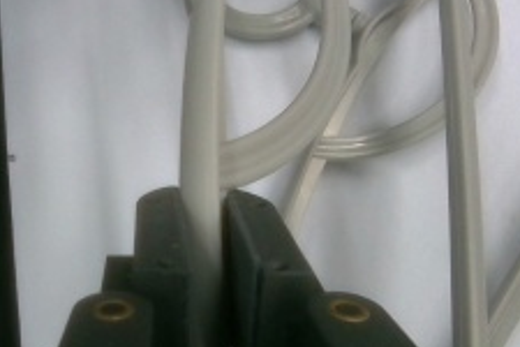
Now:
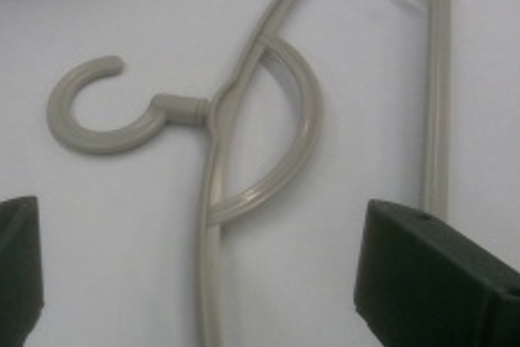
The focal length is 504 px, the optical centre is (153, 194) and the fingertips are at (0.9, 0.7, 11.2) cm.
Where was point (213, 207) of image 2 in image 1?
[326, 138]
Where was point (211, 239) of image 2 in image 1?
[313, 170]
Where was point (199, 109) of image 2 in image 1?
[354, 23]
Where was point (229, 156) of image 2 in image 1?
[365, 87]
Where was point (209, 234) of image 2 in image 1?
[312, 164]
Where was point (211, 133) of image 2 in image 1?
[357, 54]
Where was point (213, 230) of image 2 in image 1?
[318, 162]
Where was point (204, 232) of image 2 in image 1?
[309, 159]
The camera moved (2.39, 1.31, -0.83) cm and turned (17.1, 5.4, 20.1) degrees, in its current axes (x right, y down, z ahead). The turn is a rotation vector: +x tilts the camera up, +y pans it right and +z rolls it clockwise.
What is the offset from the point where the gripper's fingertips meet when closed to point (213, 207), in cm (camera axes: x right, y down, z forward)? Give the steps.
Same point in image 1: (326, 138)
Lens distortion: small
Without the rotation = (326, 138) rotated by (-17.1, -5.4, -20.1) degrees = (272, 239)
Shift in x = 272 − 213 = 59 px
Pixels from centre = 272 − 153 = 119 px
Depth = (focal length × move right − pixels from centre × move ahead) ÷ shift = (504 × 2.39 − 119 × (-0.83)) ÷ 59 = (1204.56 − (-98.77)) ÷ 59 = 1303.33 ÷ 59 = 22.1 cm
Right of the camera = (x − centre x) × depth ÷ focal length = (213 − 153) × 22.1 ÷ 504 = 2.6 cm
Down from the camera = (y − centre y) × depth ÷ focal length = (207 − 194) × 22.1 ÷ 504 = 0.6 cm
Offset = (right, down, depth) − fingertips = (2.6, 0.6, 22.1) − (0.9, 0.7, 11.2) = (1.7, -0.1, 10.9) cm
Would closing now pinch that exact spot? no
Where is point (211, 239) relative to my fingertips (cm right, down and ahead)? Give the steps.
Same point in image 1: (313, 170)
Lens distortion: small
Without the rotation = (313, 170) rotated by (-17.1, -5.4, -20.1) degrees = (273, 273)
Shift in x = 273 − 211 = 62 px
Pixels from centre = 273 − 153 = 120 px
Depth = (focal length × move right − pixels from centre × move ahead) ÷ shift = (504 × 2.39 − 120 × (-0.83)) ÷ 62 = (1204.56 − (-99.6)) ÷ 62 = 1304.16 ÷ 62 = 21.0 cm
Right of the camera = (x − centre x) × depth ÷ focal length = (211 − 153) × 21.0 ÷ 504 = 2.4 cm
Down from the camera = (y − centre y) × depth ÷ focal length = (239 − 194) × 21.0 ÷ 504 = 1.9 cm
Offset = (right, down, depth) − fingertips = (2.4, 1.9, 21.0) − (0.9, 0.7, 11.2) = (1.5, 1.2, 9.8) cm
Would closing now pinch that exact spot? no
